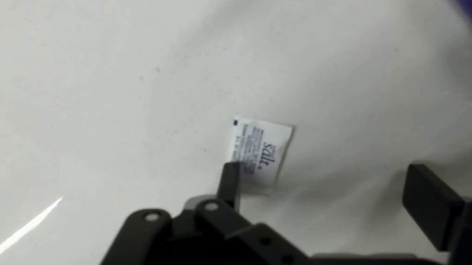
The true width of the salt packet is 26 mm.
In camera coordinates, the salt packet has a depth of 155 mm.
